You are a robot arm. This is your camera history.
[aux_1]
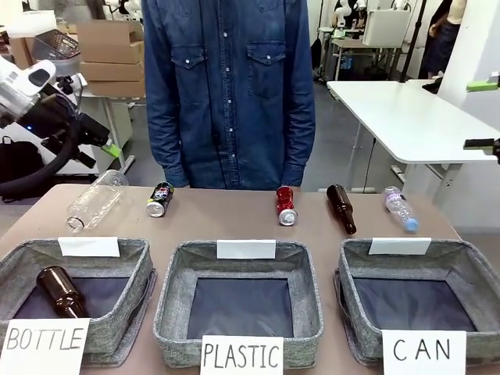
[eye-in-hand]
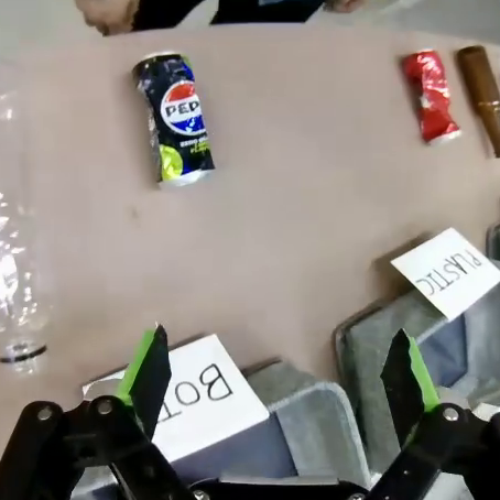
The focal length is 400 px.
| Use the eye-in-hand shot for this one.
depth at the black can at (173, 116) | 31.1 cm |
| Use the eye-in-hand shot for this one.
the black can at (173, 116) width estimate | 4.5 cm |
